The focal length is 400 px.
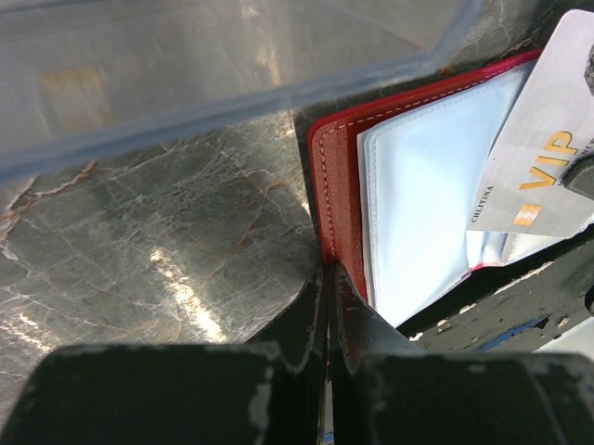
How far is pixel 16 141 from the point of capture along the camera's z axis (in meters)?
0.09

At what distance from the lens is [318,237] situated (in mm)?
139

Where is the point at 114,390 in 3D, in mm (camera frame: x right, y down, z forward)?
(-14, 13, 33)

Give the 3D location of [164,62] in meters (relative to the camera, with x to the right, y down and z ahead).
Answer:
(-0.028, -0.035, 0.090)

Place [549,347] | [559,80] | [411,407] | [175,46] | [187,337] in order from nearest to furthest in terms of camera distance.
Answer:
[411,407] < [175,46] < [559,80] < [187,337] < [549,347]

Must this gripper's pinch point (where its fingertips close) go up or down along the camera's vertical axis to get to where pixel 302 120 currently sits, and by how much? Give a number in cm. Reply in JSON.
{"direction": "up", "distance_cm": 4.7}

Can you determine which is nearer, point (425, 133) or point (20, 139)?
point (20, 139)

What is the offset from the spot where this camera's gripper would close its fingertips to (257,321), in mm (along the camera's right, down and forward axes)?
(-27, 18, 5)

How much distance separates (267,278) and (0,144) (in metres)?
0.08

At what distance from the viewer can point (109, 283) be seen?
11.9cm

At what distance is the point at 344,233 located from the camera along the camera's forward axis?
137mm

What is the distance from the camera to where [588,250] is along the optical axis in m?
0.23

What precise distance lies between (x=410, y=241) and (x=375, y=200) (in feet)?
0.10

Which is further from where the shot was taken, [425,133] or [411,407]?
[425,133]

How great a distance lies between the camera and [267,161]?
0.11 m

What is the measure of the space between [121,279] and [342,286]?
2.51 inches

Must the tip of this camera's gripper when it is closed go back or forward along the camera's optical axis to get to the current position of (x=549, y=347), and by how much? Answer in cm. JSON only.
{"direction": "forward", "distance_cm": 15.8}

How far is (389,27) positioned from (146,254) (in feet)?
0.30

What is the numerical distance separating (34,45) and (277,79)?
4.9cm

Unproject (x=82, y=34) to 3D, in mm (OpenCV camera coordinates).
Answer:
(-41, -36, 82)

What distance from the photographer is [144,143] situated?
0.324 feet

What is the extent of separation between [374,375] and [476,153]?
0.397 feet

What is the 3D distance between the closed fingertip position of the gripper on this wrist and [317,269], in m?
0.004

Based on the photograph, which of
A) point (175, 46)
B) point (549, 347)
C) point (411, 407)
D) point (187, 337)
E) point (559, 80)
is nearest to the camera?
point (411, 407)

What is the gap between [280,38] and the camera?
9.5cm

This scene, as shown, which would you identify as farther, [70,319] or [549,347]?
[549,347]

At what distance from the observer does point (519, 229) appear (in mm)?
157
